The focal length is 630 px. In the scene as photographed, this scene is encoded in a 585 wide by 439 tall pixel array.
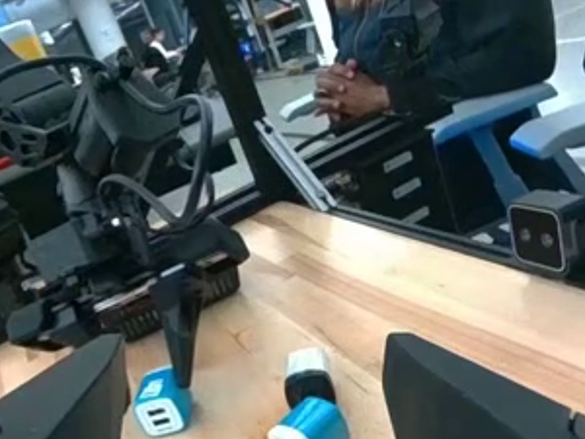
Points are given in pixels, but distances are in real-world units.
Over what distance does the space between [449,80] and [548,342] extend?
23.29 inches

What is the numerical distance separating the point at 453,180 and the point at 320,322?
1.543 feet

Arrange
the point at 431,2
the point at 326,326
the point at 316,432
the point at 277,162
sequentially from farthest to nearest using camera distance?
1. the point at 431,2
2. the point at 277,162
3. the point at 326,326
4. the point at 316,432

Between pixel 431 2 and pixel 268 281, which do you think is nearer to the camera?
pixel 268 281

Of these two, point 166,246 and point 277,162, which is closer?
point 166,246

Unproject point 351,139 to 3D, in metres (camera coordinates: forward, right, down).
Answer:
(0.864, 0.075, -0.105)

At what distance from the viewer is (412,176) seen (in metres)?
0.880

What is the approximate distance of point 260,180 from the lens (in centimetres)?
80.0

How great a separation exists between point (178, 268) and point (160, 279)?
0.015 meters

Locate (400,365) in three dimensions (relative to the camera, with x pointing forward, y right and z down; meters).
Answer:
(0.101, 0.017, 0.023)

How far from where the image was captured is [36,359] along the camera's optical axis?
607mm

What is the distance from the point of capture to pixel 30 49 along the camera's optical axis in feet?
3.518

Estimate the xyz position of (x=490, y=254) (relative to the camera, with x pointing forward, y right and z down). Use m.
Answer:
(0.505, 0.148, 0.027)

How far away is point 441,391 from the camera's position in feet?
0.289

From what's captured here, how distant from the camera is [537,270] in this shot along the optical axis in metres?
0.454

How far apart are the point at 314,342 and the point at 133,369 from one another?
0.164 metres

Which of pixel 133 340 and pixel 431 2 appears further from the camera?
pixel 431 2

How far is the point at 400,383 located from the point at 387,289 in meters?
0.413

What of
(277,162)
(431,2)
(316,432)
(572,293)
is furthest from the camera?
(431,2)

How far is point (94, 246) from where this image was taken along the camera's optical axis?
440 mm

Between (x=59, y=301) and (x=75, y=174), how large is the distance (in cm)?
9.9

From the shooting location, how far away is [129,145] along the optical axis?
431mm

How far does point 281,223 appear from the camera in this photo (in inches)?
29.01
